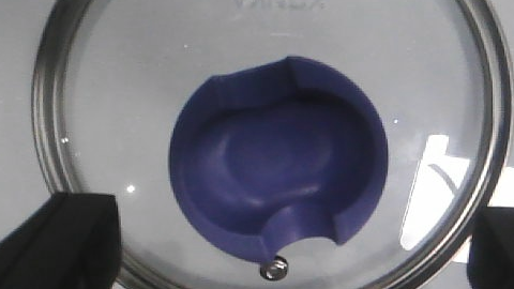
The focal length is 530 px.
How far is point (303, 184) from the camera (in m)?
0.149
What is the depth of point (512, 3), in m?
0.196
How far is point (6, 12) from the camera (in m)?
0.187
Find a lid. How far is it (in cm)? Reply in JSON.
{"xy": [263, 50], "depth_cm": 19.4}
